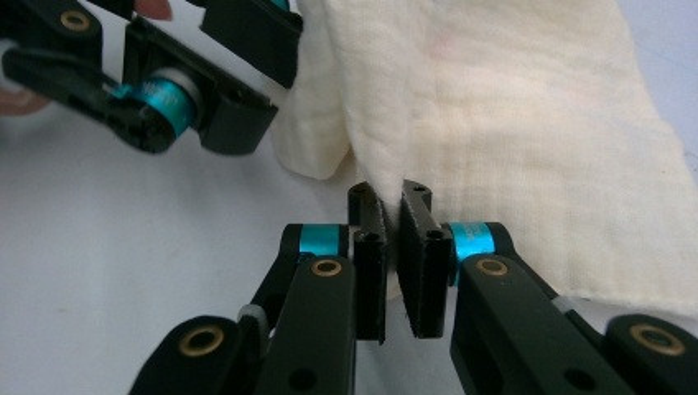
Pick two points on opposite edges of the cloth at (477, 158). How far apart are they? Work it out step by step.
Actual span ≈ 14.5 cm
Edge pixels: (280, 158), (682, 158)
Apparent span = 682 - 280 = 402 px
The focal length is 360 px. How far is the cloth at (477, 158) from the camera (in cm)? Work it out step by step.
Depth = focal length × actual span / apparent span = 360 × 14.5 / 402 = 13.0 cm
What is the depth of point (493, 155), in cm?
12.6
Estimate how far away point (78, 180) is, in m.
0.165
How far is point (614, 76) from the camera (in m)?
0.147
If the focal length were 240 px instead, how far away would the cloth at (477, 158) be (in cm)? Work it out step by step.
Depth = focal length × actual span / apparent span = 240 × 14.5 / 402 = 8.7 cm
